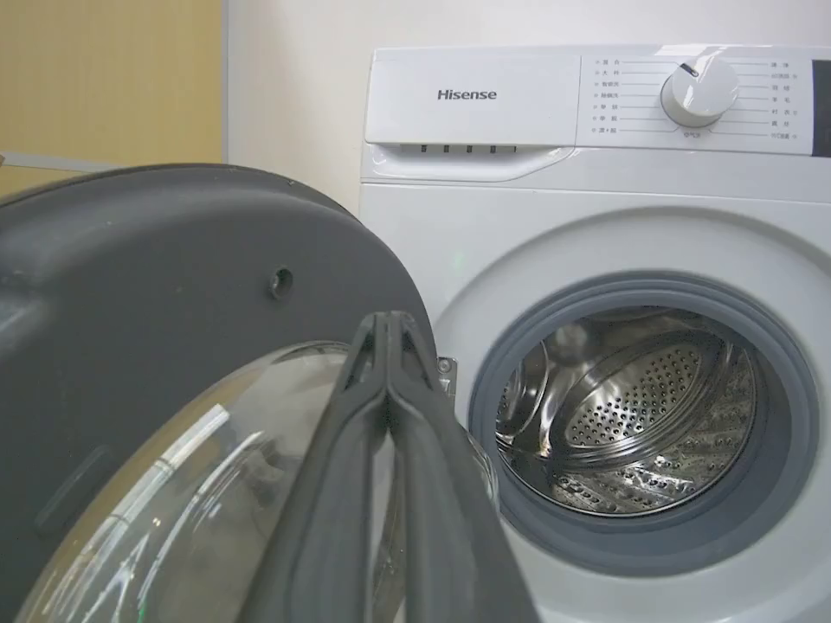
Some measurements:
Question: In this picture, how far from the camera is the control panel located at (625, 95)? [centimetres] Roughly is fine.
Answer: 38 centimetres.

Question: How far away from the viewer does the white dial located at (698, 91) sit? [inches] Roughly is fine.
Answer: 14 inches.

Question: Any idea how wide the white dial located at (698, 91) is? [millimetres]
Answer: 64 millimetres.

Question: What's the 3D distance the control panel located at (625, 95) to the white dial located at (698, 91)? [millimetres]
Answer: 58 millimetres.

